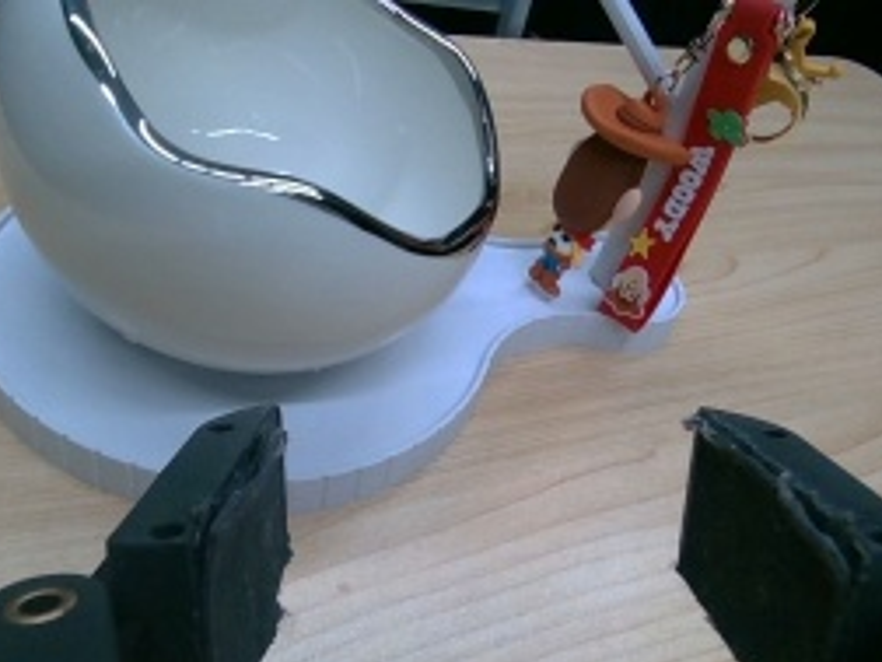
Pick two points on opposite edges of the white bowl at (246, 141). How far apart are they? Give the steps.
Real size ≈ 12.7 cm
Opposite edges: (5, 187), (495, 187)
Size in pixels = 495 − 5 = 490 px
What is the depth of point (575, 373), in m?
0.281
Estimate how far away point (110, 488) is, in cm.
20.4
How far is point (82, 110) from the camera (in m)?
0.152
